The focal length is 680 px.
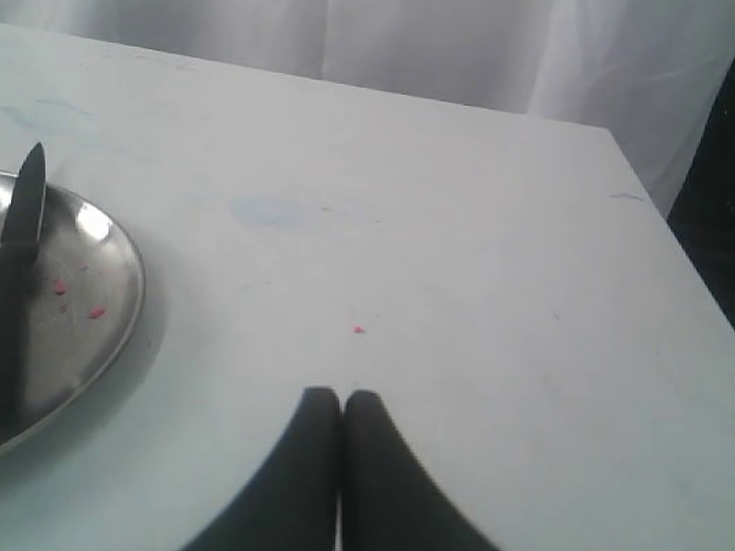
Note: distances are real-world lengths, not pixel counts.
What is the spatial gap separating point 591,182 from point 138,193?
38.2cm

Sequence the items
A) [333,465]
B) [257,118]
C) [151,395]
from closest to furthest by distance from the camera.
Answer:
[333,465]
[151,395]
[257,118]

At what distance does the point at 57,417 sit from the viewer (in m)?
0.30

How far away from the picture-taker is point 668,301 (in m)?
0.47

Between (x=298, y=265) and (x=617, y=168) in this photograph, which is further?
(x=617, y=168)

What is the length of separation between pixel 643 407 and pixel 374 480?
333mm

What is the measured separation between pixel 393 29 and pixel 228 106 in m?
0.20

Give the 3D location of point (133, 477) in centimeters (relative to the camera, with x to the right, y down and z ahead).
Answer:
(-10.3, 8.9, 29.9)

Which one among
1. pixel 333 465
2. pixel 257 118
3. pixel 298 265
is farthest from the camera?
pixel 257 118

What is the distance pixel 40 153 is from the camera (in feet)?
1.54

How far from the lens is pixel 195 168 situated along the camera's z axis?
0.53 metres

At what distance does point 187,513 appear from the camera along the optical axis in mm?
289

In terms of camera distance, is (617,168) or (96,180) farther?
(617,168)

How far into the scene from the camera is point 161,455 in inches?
12.22

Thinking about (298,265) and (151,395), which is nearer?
(151,395)

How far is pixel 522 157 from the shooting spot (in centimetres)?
62.7

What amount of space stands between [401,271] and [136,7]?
486 mm

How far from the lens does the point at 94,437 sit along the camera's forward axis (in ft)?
1.03

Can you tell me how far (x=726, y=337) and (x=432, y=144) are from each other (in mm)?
293

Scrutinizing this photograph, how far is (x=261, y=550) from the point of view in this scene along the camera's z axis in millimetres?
65

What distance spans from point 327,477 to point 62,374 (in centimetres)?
29.1

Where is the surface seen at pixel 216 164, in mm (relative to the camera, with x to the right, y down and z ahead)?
(-122, -90, 539)

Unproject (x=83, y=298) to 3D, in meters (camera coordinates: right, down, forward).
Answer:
(-0.160, 0.013, 0.376)
